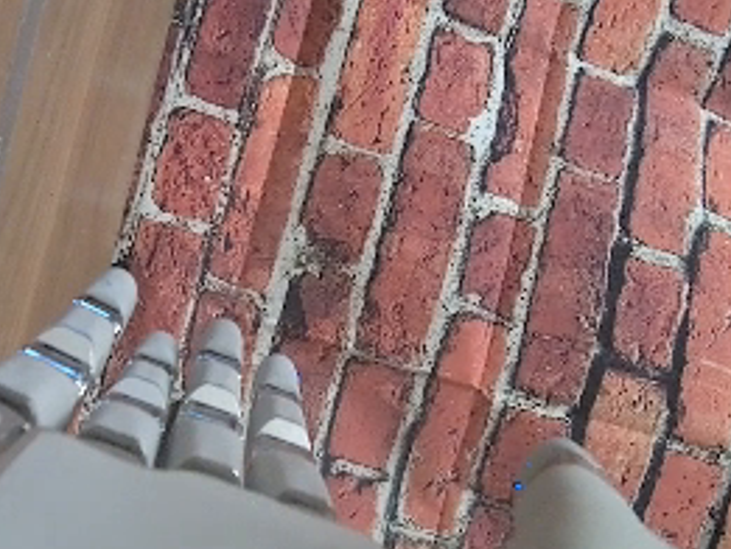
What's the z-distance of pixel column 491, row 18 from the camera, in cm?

approx. 60.1 cm

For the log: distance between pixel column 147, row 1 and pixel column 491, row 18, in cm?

approx. 31.1 cm

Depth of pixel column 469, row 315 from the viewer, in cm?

approx. 55.7 cm

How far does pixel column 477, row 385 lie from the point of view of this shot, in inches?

approx. 21.7 in

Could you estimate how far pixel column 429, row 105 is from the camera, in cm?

approx. 57.2 cm

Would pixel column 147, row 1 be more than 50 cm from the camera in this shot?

no

